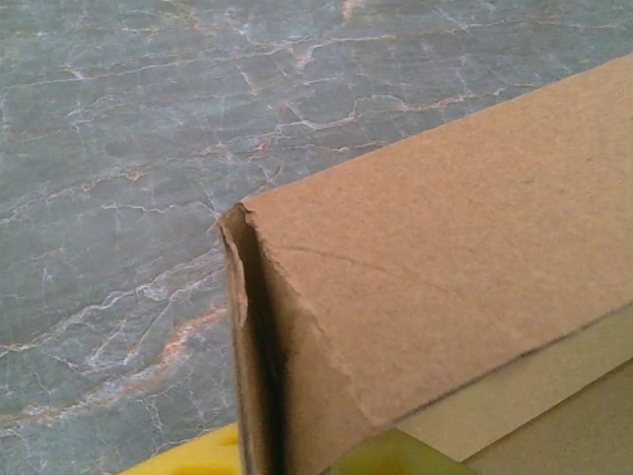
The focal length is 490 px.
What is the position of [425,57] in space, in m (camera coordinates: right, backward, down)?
(0.070, -0.324, -0.116)

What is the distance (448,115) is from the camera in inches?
11.44

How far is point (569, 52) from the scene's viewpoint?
338 millimetres

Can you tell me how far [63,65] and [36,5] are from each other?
0.08m

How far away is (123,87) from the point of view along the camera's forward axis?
0.29 metres

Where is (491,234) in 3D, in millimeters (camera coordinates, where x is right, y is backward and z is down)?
(23, -67, 0)

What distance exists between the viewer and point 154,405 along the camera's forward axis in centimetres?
18.0

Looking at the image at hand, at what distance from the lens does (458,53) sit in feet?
1.08

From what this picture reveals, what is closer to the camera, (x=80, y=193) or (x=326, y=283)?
(x=326, y=283)

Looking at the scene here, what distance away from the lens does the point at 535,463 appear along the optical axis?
0.17 meters

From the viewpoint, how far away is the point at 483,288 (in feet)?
0.20

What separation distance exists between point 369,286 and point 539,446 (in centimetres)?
14.7

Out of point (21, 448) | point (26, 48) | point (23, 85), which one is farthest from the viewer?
point (26, 48)

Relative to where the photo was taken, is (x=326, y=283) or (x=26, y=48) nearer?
(x=326, y=283)

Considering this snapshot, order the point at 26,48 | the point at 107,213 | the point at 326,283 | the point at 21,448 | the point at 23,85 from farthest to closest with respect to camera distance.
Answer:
the point at 26,48
the point at 23,85
the point at 107,213
the point at 21,448
the point at 326,283

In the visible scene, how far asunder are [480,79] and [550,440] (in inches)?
8.63

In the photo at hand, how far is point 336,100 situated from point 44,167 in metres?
0.16

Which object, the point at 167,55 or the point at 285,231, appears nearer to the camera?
the point at 285,231

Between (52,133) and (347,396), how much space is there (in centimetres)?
26.5

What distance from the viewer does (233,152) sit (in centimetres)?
26.1

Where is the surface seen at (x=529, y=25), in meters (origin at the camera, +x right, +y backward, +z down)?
(0.148, -0.354, -0.147)

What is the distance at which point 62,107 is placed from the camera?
0.27 metres

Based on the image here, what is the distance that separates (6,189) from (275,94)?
15.3cm
